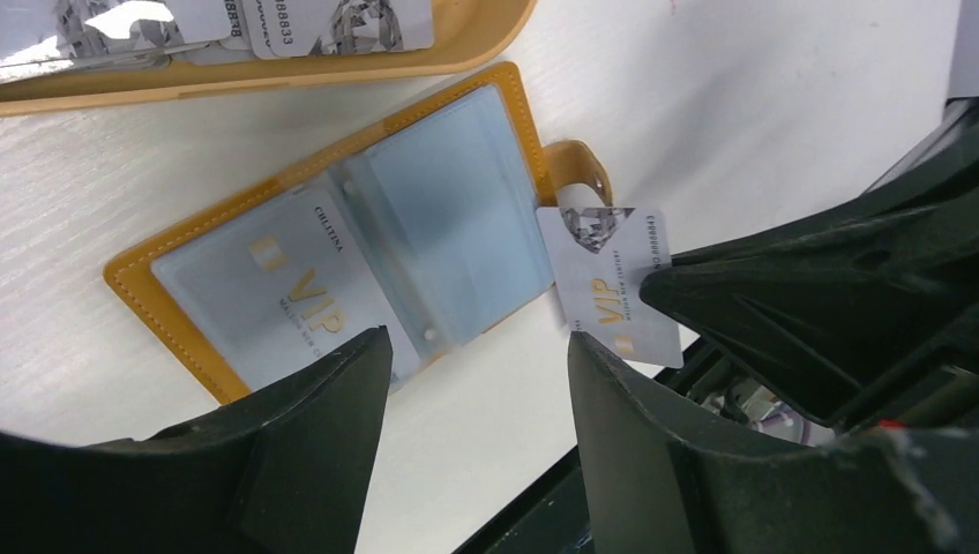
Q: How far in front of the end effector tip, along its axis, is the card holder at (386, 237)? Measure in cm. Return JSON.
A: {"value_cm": 4.9}
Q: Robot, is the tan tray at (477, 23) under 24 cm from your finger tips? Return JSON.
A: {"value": true}
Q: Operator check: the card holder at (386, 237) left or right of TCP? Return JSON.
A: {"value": "left"}
